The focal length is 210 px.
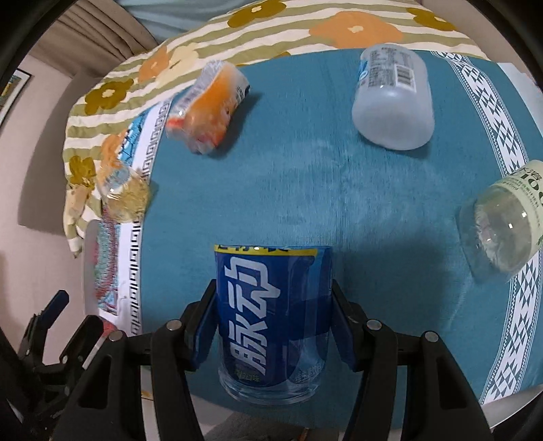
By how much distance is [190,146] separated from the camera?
0.180 meters

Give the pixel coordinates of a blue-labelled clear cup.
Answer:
(273, 319)

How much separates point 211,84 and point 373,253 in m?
0.193

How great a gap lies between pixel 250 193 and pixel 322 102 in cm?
10.9

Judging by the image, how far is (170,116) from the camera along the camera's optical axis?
14.8 cm

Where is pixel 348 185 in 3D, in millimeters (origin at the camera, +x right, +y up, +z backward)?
(56, 34, -146)

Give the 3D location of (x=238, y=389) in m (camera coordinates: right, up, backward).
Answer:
(-0.016, -0.076, -0.079)

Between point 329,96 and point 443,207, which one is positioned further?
point 329,96

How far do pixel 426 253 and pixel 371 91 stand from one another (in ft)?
0.376

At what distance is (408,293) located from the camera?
0.119 metres

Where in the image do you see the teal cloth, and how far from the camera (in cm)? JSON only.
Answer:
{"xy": [305, 190], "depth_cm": 15.7}

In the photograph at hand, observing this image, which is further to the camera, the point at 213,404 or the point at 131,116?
the point at 131,116

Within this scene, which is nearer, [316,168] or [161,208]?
[316,168]

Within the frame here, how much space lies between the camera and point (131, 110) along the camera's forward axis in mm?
658

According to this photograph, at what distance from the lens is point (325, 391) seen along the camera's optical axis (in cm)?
12.6

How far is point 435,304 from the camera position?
0.110m

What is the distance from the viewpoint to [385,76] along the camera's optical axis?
88 millimetres

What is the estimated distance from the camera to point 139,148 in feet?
0.845

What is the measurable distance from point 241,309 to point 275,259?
26 millimetres
